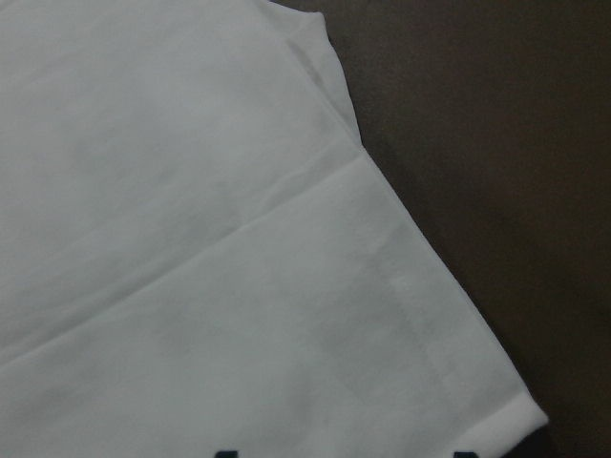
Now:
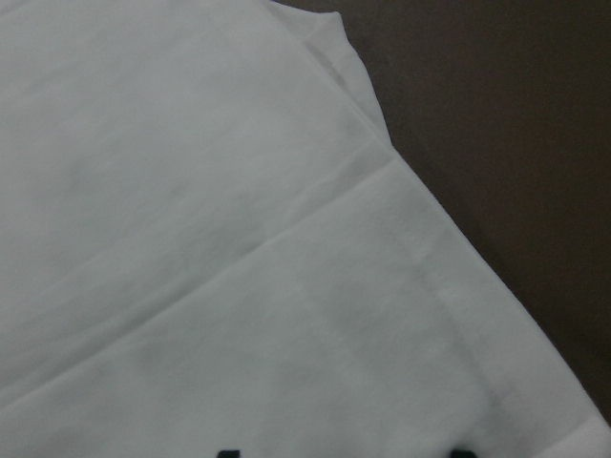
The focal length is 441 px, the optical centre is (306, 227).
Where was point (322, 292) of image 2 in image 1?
[287, 275]
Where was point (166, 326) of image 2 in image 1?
[148, 300]
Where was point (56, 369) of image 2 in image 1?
[51, 334]
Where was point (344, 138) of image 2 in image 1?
[317, 134]
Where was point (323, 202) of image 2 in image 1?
[294, 193]
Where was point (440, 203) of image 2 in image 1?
[400, 198]
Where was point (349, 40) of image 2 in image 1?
[330, 40]
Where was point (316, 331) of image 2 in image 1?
[280, 310]
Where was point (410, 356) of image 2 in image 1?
[361, 336]
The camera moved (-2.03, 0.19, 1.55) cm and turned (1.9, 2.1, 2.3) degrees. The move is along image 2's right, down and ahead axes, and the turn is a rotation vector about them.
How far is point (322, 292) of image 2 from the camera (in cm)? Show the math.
Same point in image 1: (287, 275)
Lens distortion: small
With the camera's turn undone = (287, 275) rotated by (-1.9, -2.1, -2.3) degrees = (273, 291)
Shift in x = 273 - 322 = -49 px
Pixels from centre = 273 - 306 = -33 px
Depth = (focal length * move right - pixels from centre * move ahead) / shift = (441 * (-2.03) - (-33) * 1.55) / (-49) = (-895.23 - (-51.15)) / (-49) = -844.08 / (-49) = 17.2 cm
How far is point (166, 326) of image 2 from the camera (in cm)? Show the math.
Same point in image 1: (148, 300)
Lens distortion: small
With the camera's turn undone = (148, 300) rotated by (-1.9, -2.1, -2.3) degrees = (132, 323)
Shift in x = 132 - 166 = -34 px
Pixels from centre = 132 - 306 = -174 px
Depth = (focal length * move right - pixels from centre * move ahead) / shift = (441 * (-2.03) - (-174) * 1.55) / (-34) = (-895.23 - (-269.7)) / (-34) = -625.53 / (-34) = 18.4 cm
